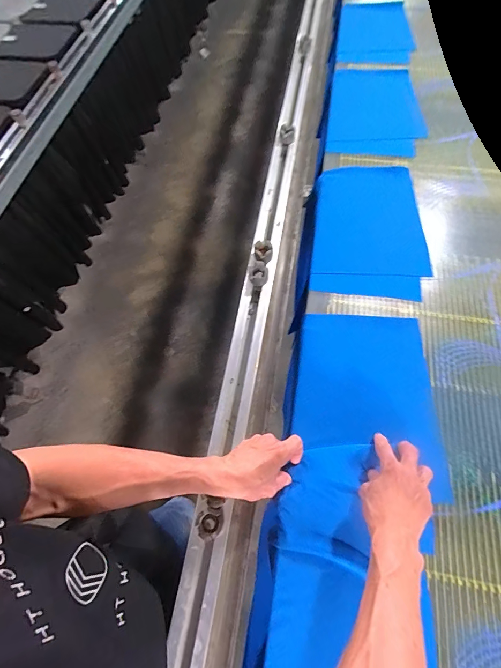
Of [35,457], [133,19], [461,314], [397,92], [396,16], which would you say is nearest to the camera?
[35,457]

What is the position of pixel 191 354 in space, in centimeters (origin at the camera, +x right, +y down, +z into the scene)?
(-25.3, 8.3, 139.4)

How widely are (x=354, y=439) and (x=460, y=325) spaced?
0.279m

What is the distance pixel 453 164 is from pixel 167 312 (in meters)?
1.158

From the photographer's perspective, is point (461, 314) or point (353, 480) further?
point (461, 314)

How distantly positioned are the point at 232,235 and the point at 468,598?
4.755ft

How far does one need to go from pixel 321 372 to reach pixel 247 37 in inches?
91.96

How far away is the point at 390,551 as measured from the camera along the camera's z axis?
1.150ft

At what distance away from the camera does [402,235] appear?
0.650 meters

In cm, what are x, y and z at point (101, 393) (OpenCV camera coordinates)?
(-62.4, 24.5, 138.2)

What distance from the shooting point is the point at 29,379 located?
1.393 metres

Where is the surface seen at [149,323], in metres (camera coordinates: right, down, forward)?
(-0.449, -0.049, 1.455)

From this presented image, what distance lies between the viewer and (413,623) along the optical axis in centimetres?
30.0

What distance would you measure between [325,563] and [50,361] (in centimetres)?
139.9

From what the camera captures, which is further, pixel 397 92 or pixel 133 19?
pixel 133 19

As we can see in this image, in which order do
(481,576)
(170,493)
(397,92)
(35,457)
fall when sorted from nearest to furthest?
(35,457) → (170,493) → (481,576) → (397,92)

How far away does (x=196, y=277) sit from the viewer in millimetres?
1546

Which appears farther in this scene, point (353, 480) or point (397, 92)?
point (397, 92)

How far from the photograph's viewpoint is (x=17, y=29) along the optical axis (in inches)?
38.17

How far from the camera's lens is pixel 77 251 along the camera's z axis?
1338 mm

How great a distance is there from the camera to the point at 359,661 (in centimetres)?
27.3

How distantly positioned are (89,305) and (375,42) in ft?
4.985

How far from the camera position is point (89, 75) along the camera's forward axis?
0.905 metres
